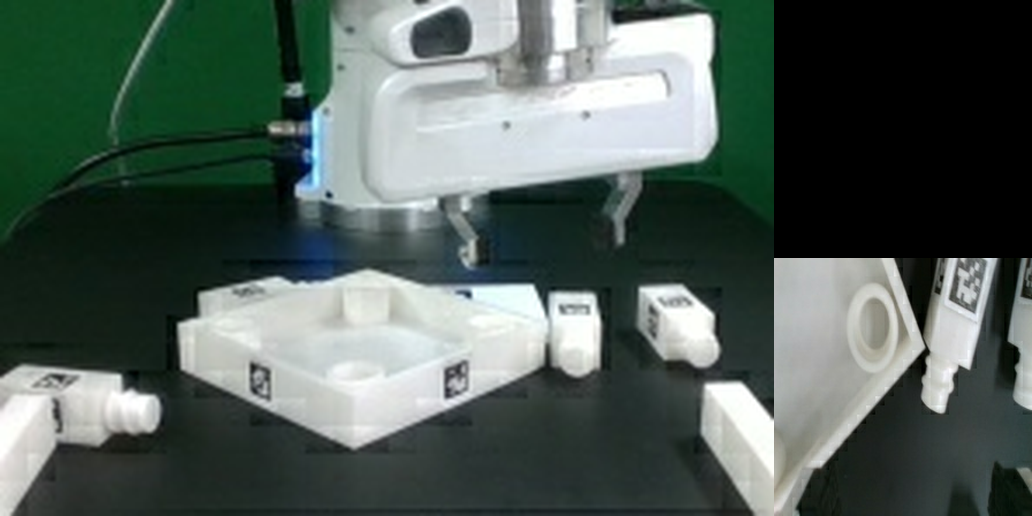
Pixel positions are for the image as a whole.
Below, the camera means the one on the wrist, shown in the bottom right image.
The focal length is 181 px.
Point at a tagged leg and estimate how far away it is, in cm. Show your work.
Position in the image: (955, 327)
Edge pixels: (925, 325), (977, 338)
Size in the image = sqrt((977 - 925)^2 + (338 - 325)^2) = 54 px
Physical size ≈ 3.6 cm
Distance from the camera = focal length * physical size / size in the image = 181 * 3.6 / 54 = 12.1 cm
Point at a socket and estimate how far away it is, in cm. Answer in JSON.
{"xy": [872, 327], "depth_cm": 14.4}
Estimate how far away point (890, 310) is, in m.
0.12
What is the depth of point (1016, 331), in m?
0.14
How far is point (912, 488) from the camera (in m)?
0.18
